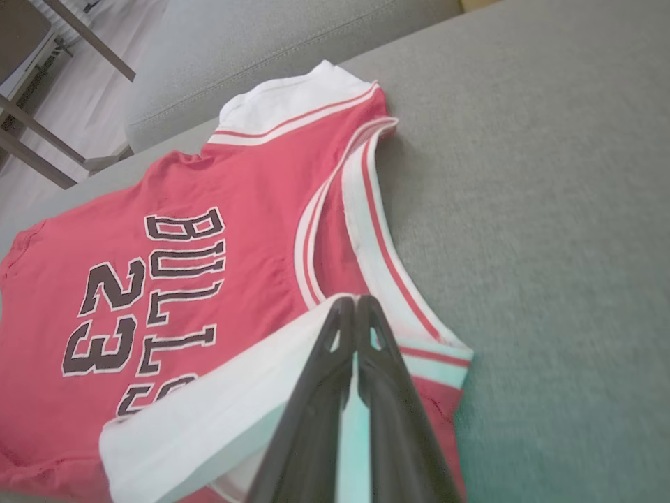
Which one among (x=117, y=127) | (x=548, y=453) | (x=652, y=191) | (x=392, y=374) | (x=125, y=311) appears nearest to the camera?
(x=392, y=374)

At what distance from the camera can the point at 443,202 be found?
194mm

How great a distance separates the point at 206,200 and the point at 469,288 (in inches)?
8.12

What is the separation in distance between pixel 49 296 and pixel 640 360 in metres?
0.421

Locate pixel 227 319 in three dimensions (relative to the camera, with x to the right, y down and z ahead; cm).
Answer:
(-6.4, 4.1, 20.7)

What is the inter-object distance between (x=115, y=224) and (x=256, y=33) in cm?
34.1

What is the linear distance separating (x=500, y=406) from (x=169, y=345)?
19.3cm

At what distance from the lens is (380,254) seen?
0.187 m

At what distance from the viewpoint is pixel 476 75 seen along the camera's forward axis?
0.786ft

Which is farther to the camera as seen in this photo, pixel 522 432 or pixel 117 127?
pixel 117 127

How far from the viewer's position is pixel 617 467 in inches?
4.46

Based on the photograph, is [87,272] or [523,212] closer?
[523,212]

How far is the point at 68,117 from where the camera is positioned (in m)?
1.921

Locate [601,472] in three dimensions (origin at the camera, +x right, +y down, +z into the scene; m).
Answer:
(0.100, 0.083, 0.114)

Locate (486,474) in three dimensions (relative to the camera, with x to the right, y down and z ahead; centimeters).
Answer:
(6.2, 9.1, 12.9)

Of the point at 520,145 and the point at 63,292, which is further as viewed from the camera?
the point at 63,292

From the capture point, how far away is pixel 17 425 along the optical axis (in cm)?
24.7

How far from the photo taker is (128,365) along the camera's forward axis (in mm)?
229

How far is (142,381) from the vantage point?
0.218 m

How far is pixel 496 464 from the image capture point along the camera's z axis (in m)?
0.129

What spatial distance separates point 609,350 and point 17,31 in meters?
1.298

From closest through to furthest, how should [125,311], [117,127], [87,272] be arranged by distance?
[125,311]
[87,272]
[117,127]
